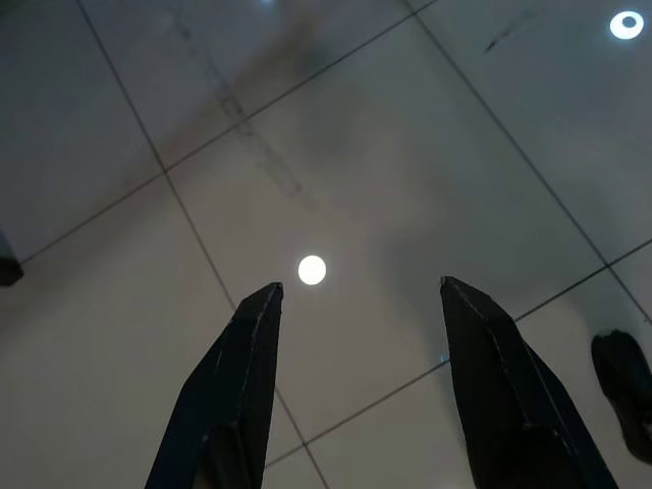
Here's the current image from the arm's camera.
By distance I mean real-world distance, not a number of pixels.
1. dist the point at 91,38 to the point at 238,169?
That's roughly 46.4 cm.
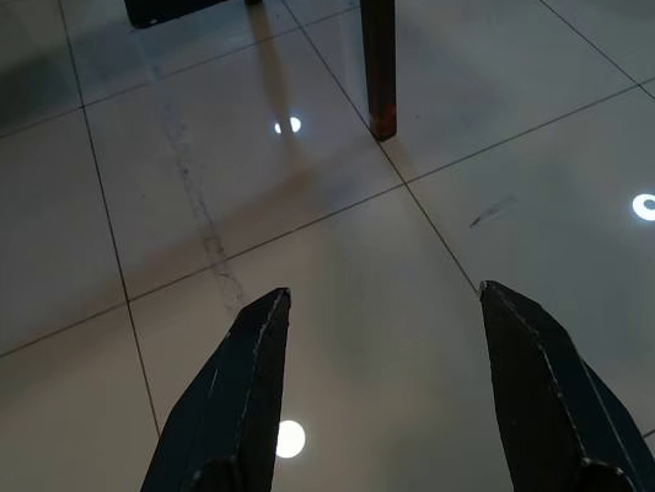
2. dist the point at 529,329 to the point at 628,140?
That's roughly 103.8 cm.
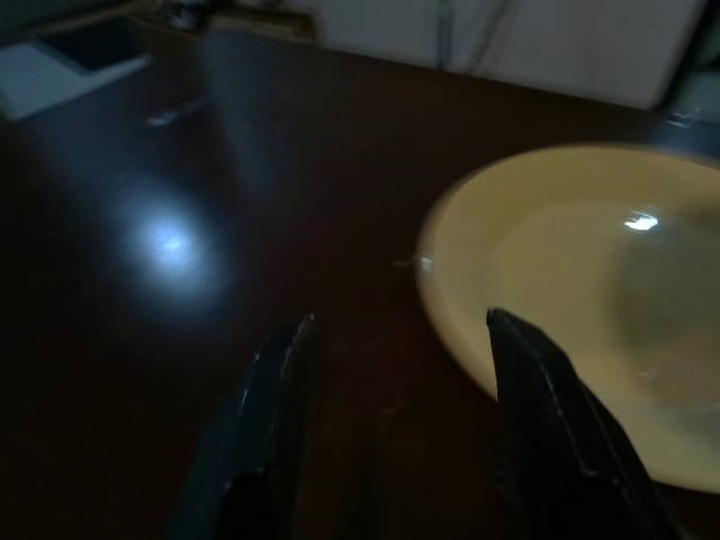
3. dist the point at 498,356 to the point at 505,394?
That's roughly 0.9 cm.
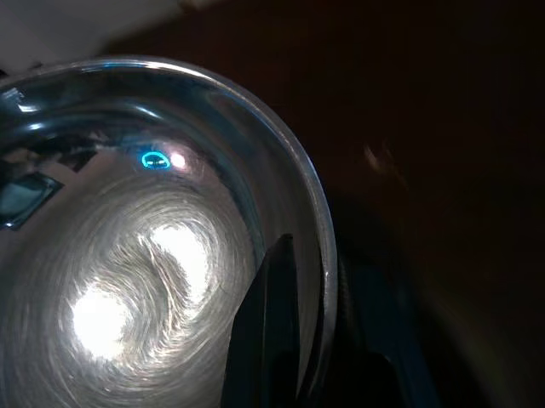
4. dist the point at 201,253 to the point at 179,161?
That's roughly 4.1 cm.
